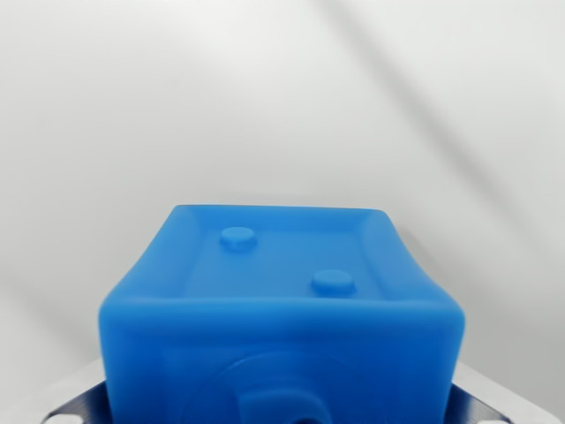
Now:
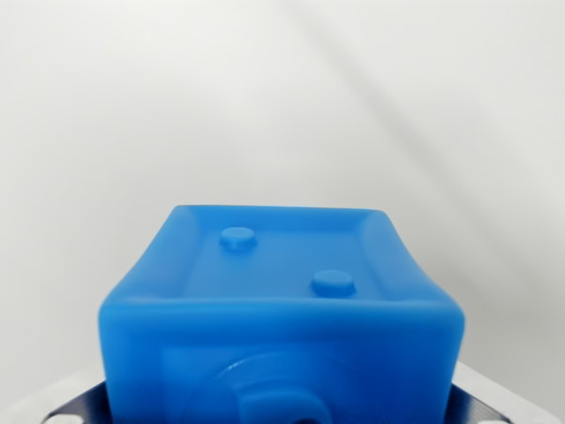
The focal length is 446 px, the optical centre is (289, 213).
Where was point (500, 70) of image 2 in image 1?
out of view
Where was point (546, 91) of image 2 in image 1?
out of view
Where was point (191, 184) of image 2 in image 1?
[92, 148]
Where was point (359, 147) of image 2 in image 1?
[403, 82]
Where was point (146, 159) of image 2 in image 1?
[7, 101]
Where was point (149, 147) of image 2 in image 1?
[11, 77]
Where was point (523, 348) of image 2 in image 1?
out of view
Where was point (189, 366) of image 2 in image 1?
moved
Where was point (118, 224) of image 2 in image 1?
out of view
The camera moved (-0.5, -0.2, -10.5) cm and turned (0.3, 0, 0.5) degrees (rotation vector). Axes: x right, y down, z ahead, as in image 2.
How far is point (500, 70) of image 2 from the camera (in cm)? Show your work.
In image 1: out of view, so can't triangulate
Estimated depth ≈ 21.9 cm
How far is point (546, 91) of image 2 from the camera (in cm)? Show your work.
In image 1: out of view, so can't triangulate
Estimated depth ≈ 22.2 cm
